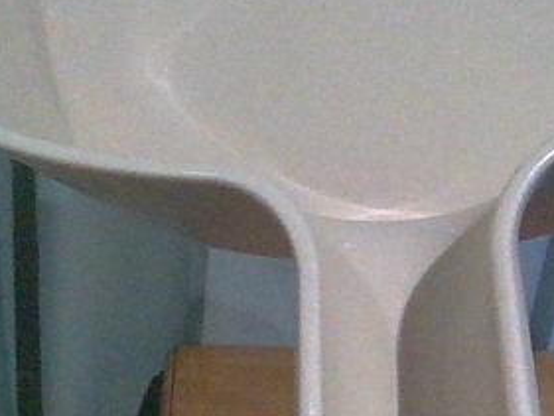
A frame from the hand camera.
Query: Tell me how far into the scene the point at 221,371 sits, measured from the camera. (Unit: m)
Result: ~0.775 m
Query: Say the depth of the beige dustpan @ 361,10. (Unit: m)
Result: ~0.189 m
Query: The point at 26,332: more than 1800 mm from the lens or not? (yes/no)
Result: no
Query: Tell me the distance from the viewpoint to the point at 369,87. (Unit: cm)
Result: ~18.0 cm
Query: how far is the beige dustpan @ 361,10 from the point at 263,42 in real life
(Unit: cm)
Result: ~2.4 cm
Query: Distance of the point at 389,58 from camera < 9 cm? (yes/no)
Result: no
